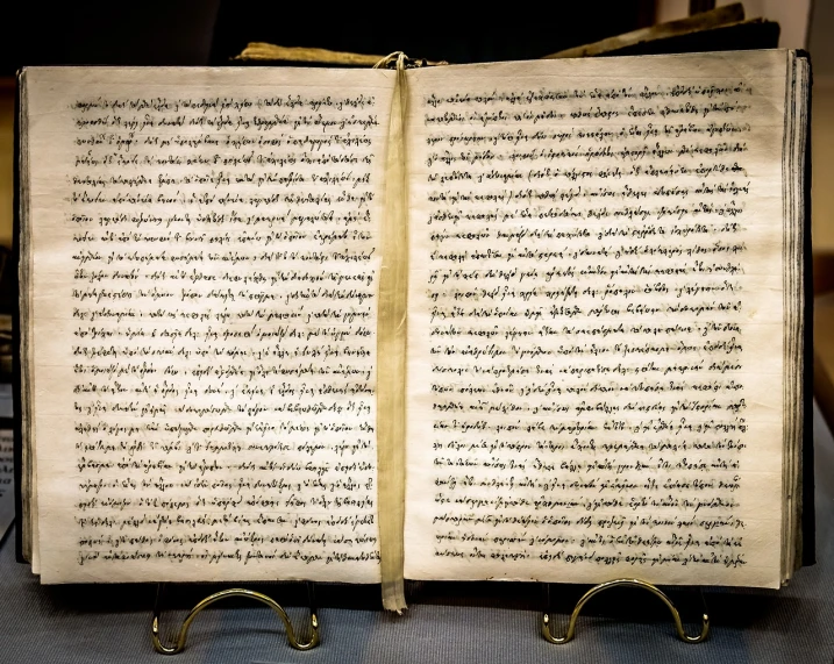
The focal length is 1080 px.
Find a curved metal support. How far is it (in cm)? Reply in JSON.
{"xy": [223, 595], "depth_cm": 47.6}
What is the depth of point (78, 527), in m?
0.485
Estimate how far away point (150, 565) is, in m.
0.487
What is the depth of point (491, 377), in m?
0.477
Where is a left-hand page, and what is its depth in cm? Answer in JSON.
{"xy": [202, 322], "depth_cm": 47.8}
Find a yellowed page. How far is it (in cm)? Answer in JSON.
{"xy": [596, 321], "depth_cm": 47.1}
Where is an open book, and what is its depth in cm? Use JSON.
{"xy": [415, 323], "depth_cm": 47.7}
